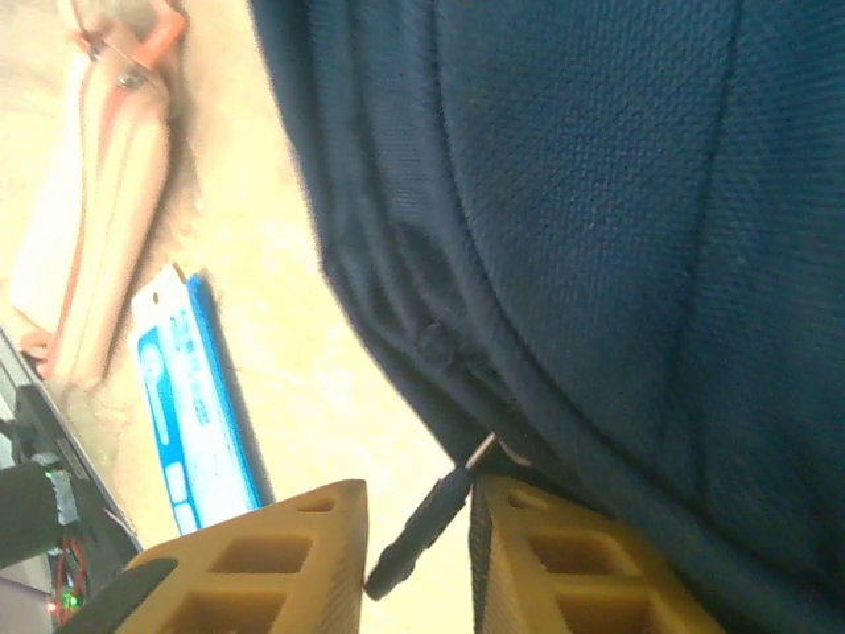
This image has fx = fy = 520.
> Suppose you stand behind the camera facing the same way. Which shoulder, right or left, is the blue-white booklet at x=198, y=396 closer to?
left
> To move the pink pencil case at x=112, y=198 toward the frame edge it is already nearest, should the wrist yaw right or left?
right
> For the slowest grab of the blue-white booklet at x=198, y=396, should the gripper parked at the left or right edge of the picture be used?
right
